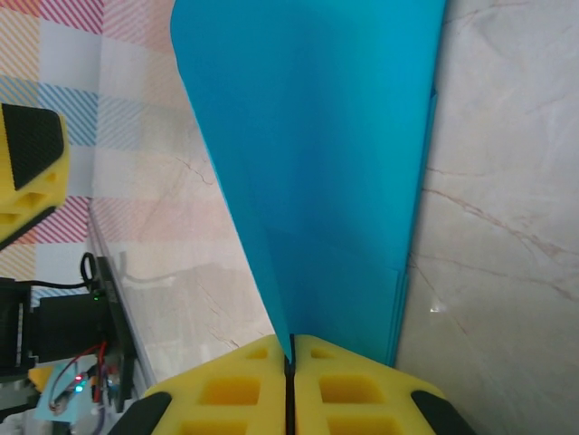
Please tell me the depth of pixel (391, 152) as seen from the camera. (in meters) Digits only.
0.079
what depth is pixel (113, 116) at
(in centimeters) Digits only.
41.0
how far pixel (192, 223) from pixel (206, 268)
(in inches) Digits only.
1.2
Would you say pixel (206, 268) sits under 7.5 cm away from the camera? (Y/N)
N
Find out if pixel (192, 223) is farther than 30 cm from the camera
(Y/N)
N
